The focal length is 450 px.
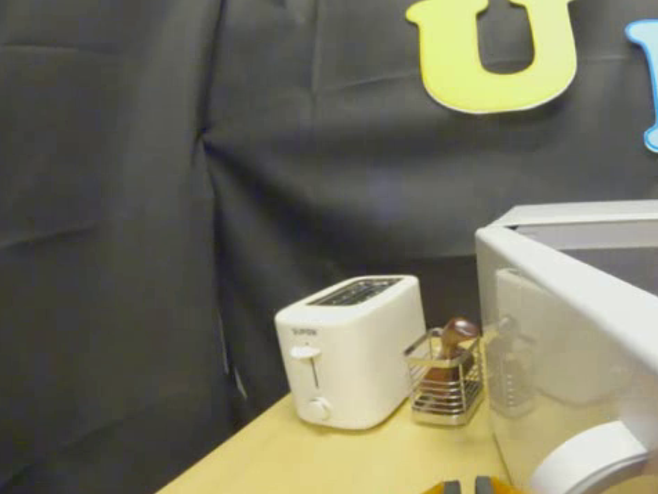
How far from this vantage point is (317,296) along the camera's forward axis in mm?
633

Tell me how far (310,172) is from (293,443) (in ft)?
1.922

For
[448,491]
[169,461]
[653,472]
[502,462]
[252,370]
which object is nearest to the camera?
[653,472]

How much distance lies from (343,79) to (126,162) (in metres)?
0.476

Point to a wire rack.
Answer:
[444, 375]

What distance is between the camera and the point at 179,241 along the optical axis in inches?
36.16

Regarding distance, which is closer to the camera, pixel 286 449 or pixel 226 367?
pixel 286 449

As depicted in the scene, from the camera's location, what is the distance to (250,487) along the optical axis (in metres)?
0.440

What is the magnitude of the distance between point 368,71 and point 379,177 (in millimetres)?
257

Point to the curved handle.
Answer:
(586, 462)

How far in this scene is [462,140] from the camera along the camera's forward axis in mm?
768

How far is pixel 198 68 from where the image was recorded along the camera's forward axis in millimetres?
970

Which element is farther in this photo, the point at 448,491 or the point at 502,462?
the point at 502,462

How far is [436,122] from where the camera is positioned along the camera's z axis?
78.5 cm

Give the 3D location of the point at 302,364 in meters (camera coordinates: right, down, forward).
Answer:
(-0.039, 0.166, 0.545)

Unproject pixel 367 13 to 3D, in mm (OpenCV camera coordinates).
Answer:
(43, -579, 847)

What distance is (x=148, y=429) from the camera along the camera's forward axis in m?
0.772

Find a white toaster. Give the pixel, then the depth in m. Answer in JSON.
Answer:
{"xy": [347, 348], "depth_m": 0.518}

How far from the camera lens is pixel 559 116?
2.264 ft

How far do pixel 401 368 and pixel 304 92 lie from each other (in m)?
0.663
